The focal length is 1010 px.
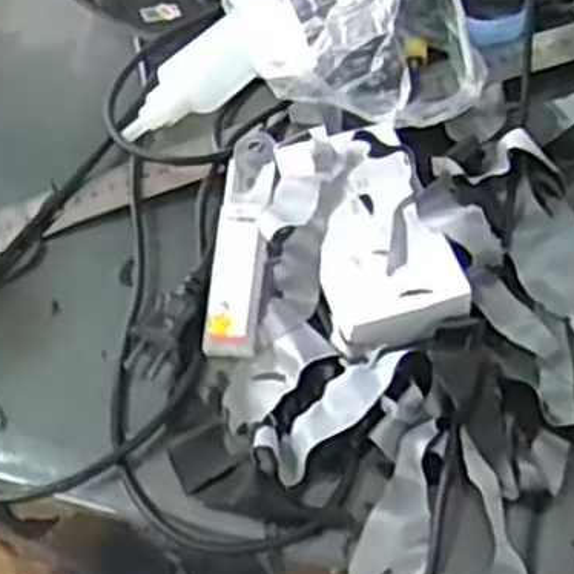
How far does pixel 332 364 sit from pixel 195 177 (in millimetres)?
134

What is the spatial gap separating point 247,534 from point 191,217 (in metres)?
0.179

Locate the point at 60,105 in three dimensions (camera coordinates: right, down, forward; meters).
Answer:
(-0.154, -0.124, 0.695)

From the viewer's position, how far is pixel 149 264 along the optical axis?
53.8cm

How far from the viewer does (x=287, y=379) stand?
0.489m

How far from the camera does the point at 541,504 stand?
1.525 feet

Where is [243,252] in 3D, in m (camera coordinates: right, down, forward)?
(-0.022, -0.017, 0.518)

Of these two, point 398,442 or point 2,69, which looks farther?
point 2,69

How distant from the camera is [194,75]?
23.24 inches

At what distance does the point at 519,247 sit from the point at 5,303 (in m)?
0.271

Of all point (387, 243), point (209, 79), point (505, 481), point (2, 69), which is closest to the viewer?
point (505, 481)

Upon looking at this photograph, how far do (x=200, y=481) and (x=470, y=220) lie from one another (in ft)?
0.614

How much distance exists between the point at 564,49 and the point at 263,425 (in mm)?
303

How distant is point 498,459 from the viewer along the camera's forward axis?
46.4cm

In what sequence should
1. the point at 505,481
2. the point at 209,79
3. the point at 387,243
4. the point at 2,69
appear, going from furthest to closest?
the point at 2,69
the point at 209,79
the point at 387,243
the point at 505,481

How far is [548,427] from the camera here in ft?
1.564

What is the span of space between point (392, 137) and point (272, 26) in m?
0.096

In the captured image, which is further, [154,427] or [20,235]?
[20,235]

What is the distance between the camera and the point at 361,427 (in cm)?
47.8

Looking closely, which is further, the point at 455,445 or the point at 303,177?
the point at 303,177

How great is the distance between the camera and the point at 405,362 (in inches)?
18.96

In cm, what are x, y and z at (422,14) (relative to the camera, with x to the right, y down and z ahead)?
(7.7, -15.4, 57.9)

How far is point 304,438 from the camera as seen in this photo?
0.470 metres
